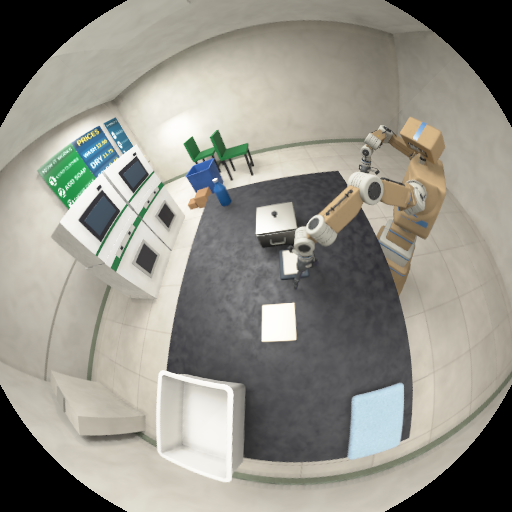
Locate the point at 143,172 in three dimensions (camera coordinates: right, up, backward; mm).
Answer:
(-1489, 1105, -1758)

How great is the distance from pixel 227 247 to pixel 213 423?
0.905m

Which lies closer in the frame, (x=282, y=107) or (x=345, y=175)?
(x=345, y=175)

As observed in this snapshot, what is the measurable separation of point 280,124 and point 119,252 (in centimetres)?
370.7

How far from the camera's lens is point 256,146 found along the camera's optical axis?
338.8 centimetres

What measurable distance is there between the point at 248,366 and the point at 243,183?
2819 millimetres

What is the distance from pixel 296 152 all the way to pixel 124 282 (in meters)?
3.751

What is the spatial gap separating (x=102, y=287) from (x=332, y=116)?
18.514ft

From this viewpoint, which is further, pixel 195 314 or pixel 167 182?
pixel 167 182

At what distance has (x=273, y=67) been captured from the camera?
183.2cm

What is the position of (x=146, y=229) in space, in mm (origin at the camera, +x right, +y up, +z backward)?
(-1381, 334, -1858)

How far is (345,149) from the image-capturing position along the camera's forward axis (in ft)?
9.213

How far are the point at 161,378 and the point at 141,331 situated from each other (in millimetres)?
1676

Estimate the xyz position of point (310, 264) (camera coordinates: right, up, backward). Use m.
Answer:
(0.196, -0.031, -0.600)

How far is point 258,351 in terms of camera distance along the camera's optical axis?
61.8cm

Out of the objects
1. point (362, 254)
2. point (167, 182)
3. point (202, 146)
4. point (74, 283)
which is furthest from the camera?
point (167, 182)

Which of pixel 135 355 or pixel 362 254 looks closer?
pixel 362 254

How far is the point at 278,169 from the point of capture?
282.3 cm

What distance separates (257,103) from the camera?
2.531 m

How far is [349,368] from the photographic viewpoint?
0.480 meters

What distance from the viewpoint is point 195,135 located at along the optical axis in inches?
121.81

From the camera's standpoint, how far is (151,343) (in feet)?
5.119

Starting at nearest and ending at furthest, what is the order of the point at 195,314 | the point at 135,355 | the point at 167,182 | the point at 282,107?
the point at 195,314, the point at 135,355, the point at 282,107, the point at 167,182
